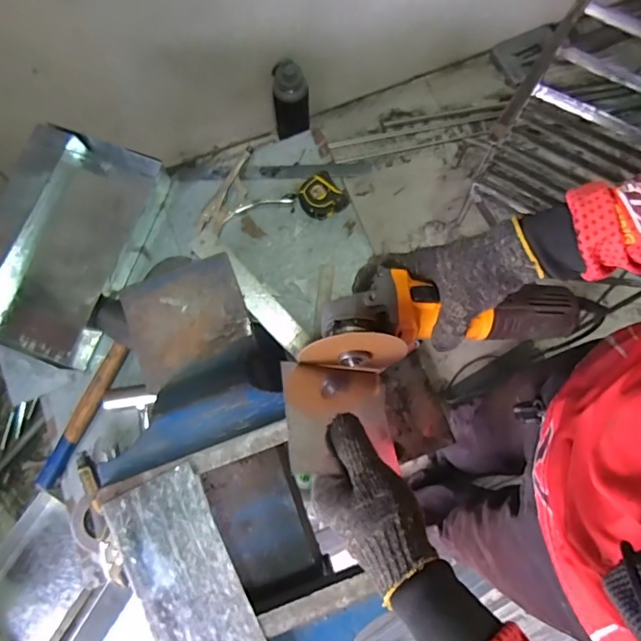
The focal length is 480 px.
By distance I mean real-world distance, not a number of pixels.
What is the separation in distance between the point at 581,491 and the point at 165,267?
0.69 meters

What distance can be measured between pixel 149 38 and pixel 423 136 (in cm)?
82.5

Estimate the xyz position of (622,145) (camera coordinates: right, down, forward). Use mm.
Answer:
(635, -368, 1014)

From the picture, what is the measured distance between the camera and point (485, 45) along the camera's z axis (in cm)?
150.9

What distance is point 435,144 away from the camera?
1482 millimetres

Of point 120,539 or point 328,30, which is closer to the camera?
point 120,539

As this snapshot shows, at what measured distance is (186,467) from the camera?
1.687 ft

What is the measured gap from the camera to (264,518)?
596mm

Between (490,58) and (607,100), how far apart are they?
1.260 ft

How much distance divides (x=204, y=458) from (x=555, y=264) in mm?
397

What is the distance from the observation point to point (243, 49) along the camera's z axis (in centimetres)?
116.0

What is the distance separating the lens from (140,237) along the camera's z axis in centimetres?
84.6

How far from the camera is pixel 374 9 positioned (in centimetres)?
127.8

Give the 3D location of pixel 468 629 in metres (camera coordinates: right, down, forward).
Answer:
(0.103, 0.215, 0.335)

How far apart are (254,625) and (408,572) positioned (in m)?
0.22

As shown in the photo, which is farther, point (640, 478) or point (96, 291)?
point (96, 291)

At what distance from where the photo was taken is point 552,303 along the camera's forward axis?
1.614 feet

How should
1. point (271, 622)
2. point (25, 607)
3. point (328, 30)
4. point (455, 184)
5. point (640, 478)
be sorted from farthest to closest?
point (455, 184), point (328, 30), point (25, 607), point (271, 622), point (640, 478)

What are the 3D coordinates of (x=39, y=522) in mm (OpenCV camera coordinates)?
(-667, 480, 1144)

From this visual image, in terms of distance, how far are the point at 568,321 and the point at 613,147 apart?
0.73 metres

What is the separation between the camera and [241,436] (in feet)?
1.72

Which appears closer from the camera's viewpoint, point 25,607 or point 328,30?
point 25,607

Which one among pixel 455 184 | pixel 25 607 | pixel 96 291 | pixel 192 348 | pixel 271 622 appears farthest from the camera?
pixel 96 291
